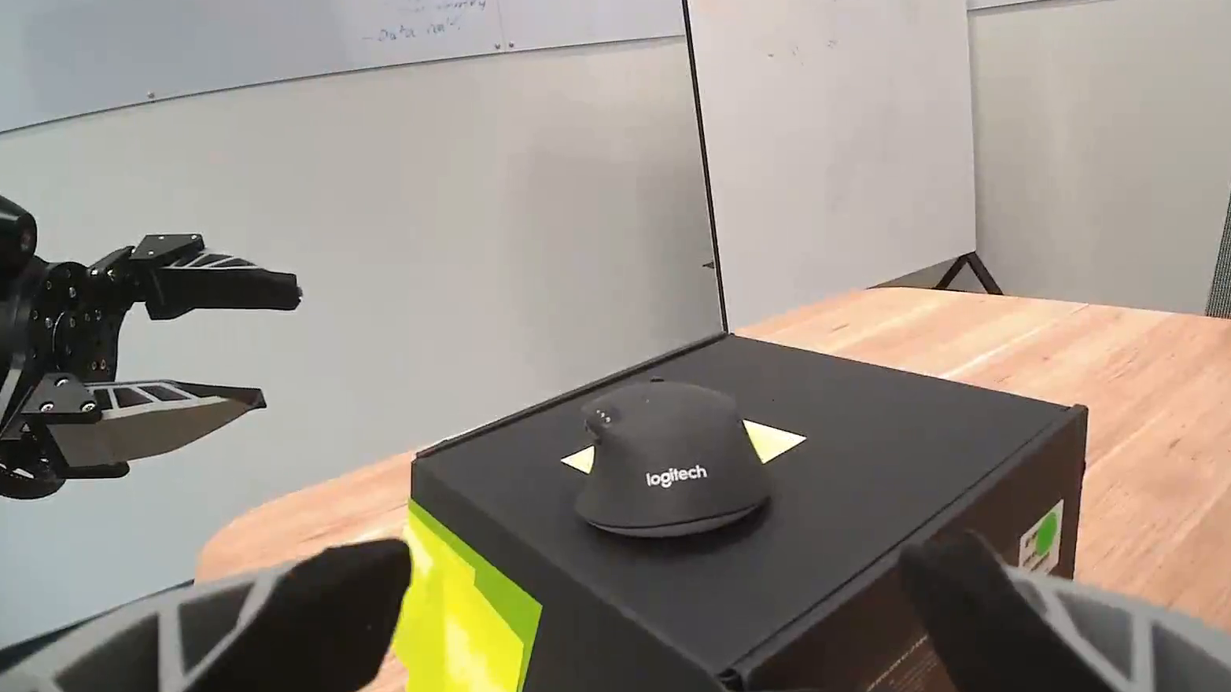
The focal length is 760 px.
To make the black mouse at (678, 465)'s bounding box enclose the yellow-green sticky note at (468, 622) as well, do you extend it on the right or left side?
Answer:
Left
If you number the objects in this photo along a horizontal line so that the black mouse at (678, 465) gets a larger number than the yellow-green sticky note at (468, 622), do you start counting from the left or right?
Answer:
Left
